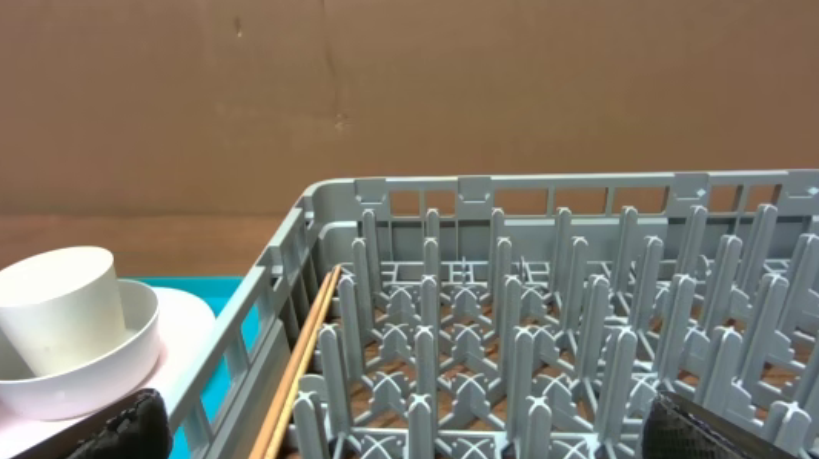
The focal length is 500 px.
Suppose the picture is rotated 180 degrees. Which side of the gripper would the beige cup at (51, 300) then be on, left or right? right
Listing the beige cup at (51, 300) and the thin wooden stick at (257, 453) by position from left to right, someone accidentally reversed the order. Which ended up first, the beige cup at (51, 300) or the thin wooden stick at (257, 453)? the thin wooden stick
